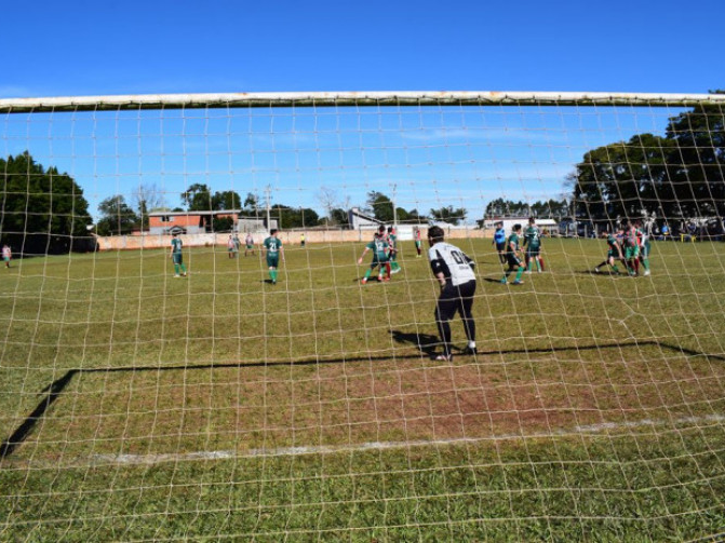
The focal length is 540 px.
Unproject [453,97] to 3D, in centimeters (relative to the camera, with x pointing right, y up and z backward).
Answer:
(92, 176, -548)

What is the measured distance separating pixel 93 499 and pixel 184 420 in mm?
1570

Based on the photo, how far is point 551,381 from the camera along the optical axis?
6.38m

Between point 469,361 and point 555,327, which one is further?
point 555,327

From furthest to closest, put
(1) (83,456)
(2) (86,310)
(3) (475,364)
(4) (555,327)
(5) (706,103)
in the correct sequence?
(2) (86,310) > (4) (555,327) > (3) (475,364) > (5) (706,103) > (1) (83,456)

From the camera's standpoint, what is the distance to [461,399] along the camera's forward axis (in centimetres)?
584

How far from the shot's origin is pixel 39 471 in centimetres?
453

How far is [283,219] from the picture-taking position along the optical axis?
19.4 ft

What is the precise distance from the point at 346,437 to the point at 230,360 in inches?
137

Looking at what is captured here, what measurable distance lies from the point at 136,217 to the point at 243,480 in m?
2.89

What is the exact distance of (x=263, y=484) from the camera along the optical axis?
414cm

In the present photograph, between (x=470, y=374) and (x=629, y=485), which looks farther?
(x=470, y=374)

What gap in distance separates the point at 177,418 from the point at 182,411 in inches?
5.8

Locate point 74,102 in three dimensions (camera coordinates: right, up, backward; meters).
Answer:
(-2.64, 1.55, -5.04)

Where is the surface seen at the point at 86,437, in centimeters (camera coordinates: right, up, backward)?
(-262, -158, -524)

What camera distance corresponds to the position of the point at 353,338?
29.8 ft

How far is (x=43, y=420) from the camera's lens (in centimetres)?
566

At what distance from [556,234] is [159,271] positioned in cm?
2006

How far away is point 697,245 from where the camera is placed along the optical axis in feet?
61.6

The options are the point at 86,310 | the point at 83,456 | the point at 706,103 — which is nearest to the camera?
the point at 83,456

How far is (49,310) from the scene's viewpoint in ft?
44.3

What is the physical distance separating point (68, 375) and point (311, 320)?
4.68m

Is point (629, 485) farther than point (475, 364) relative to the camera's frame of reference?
No
